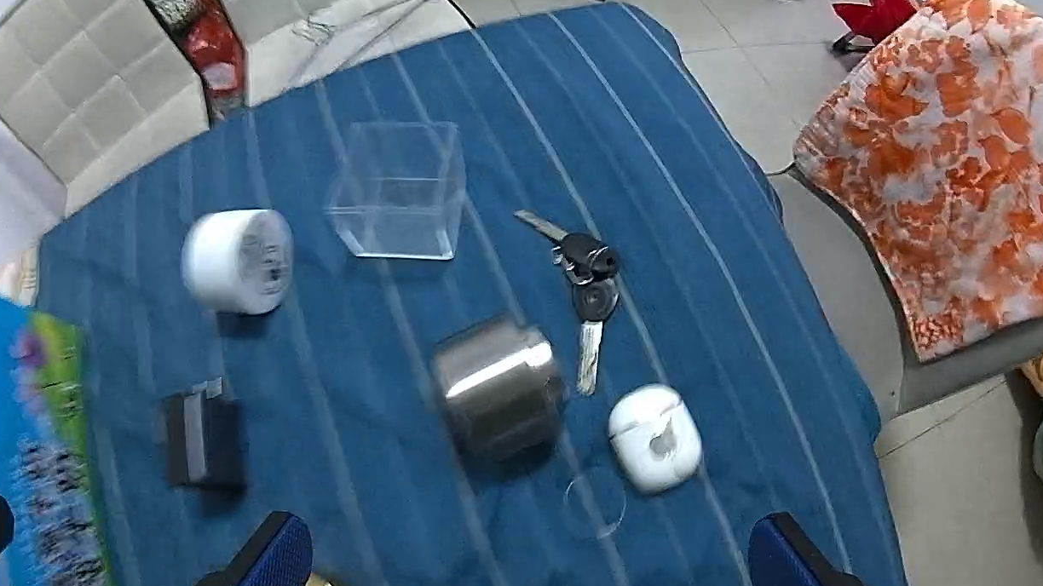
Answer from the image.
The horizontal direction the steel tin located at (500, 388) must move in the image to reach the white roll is left.
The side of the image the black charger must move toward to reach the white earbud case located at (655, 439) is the right.
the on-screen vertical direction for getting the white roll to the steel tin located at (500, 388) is down
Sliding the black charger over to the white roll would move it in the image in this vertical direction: up.
